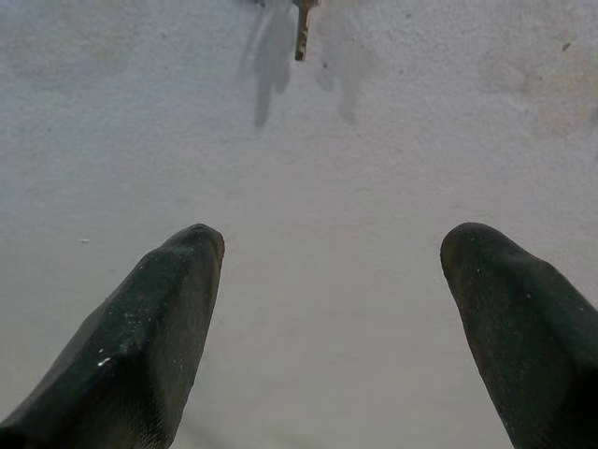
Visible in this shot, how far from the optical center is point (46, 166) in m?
0.221

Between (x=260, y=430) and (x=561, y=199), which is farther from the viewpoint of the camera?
(x=260, y=430)

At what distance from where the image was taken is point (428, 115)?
0.707 feet

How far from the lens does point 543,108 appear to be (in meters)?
0.216

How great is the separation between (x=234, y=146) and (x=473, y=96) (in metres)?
0.136

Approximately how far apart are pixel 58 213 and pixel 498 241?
9.82 inches

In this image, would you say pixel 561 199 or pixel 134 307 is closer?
pixel 134 307

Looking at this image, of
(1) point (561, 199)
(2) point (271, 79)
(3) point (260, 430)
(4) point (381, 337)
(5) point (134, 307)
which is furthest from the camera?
(3) point (260, 430)

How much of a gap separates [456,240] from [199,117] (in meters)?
0.159

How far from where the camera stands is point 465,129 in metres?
0.222

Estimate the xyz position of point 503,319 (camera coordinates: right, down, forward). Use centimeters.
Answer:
(4.0, 1.9, 7.4)

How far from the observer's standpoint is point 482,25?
7.48 inches

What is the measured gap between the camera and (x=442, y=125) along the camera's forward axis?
219mm

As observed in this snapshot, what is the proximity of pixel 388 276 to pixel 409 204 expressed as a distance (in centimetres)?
6.5

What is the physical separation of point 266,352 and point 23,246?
0.199 meters

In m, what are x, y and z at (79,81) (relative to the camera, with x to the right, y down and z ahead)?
(-0.112, -0.070, 0.195)

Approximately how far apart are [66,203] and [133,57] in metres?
0.104

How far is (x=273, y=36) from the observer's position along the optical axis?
0.188 meters

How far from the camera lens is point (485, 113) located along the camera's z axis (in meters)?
0.216

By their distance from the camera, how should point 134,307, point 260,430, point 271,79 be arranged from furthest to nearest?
point 260,430 → point 271,79 → point 134,307

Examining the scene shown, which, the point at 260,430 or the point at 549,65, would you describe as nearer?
the point at 549,65

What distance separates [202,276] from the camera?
0.084 metres

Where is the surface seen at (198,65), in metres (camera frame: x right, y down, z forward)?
(-0.051, -0.078, 0.194)
